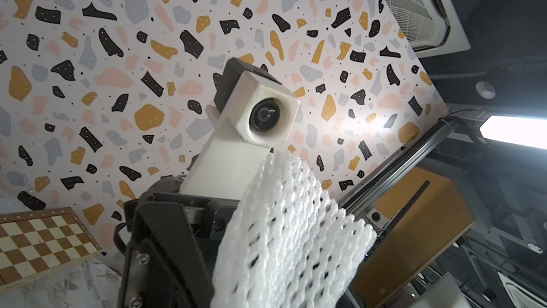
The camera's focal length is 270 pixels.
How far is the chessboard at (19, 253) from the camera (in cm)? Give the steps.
Physical size ≈ 12.7 cm
Endpoints: (3, 214), (31, 281)
Apparent size = √((31 − 3)² + (281 − 214)²) = 73 px
Distance from the camera = focal length × physical size ÷ apparent size = 270 × 12.7 ÷ 73 = 47.0 cm
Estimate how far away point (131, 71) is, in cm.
60.2
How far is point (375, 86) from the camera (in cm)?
74.2
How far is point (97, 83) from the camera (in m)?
0.592
